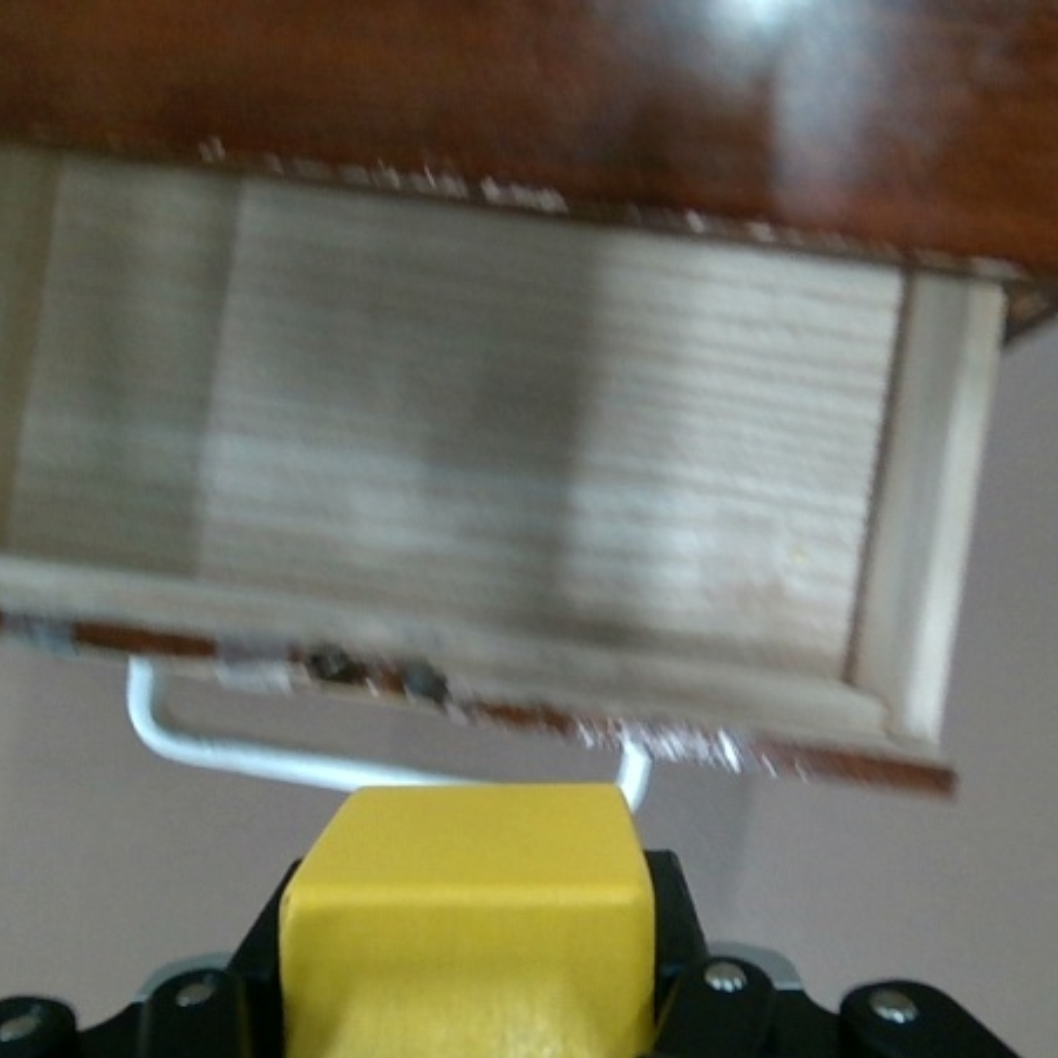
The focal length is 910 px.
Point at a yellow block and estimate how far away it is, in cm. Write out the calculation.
Pixel: (468, 925)
Edges: (282, 955), (653, 955)
Size in the image = 653 - 282 = 371 px
Actual size ≈ 5.0 cm
Distance = focal length * actual size / size in the image = 910 * 5.0 / 371 = 12.3 cm
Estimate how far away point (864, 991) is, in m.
0.111
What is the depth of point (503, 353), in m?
0.310
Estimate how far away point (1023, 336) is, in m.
0.279
